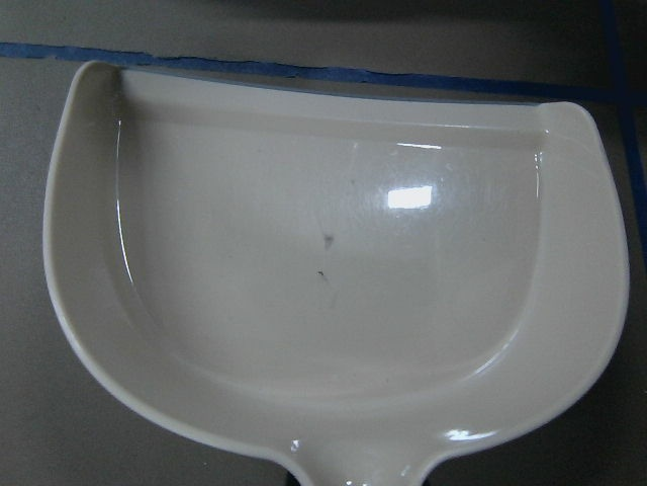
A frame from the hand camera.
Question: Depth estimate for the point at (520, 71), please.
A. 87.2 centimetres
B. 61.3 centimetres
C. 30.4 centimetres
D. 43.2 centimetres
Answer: C.

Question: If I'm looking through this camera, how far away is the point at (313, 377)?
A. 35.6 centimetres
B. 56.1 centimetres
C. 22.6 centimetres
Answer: C.

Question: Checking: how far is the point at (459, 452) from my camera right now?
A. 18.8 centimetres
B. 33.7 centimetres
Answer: A.

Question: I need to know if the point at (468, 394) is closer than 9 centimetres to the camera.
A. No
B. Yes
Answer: A.

